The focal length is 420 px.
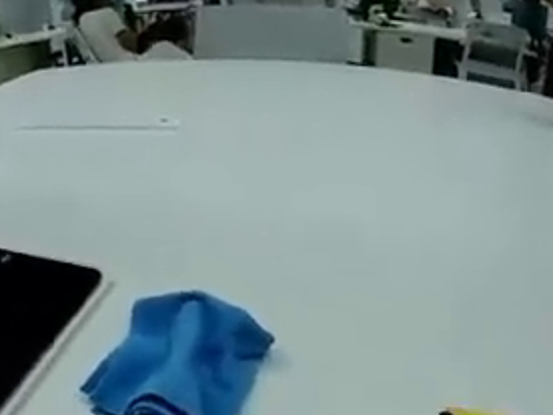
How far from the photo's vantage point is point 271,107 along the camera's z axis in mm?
675

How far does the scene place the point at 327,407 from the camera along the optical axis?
20.8 centimetres

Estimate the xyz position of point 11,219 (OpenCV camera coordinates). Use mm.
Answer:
(-257, 10, 353)

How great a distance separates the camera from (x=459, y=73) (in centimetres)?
282.7

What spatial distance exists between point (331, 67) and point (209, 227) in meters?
0.779

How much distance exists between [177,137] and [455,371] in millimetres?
443

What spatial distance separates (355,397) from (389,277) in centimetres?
11.4

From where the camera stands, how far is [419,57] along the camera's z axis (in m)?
2.765

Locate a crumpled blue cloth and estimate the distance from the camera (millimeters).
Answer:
(181,373), 188 millimeters

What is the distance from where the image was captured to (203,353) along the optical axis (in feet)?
0.698

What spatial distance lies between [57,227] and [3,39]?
4.373 metres

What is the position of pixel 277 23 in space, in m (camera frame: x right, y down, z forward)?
(0.025, -0.532, 1.148)

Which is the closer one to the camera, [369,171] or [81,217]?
[81,217]

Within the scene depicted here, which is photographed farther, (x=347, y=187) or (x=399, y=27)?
(x=399, y=27)

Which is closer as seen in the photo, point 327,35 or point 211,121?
point 211,121

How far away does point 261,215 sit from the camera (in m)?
0.378

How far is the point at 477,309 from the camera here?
0.280 metres

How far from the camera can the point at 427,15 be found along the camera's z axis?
10.171ft
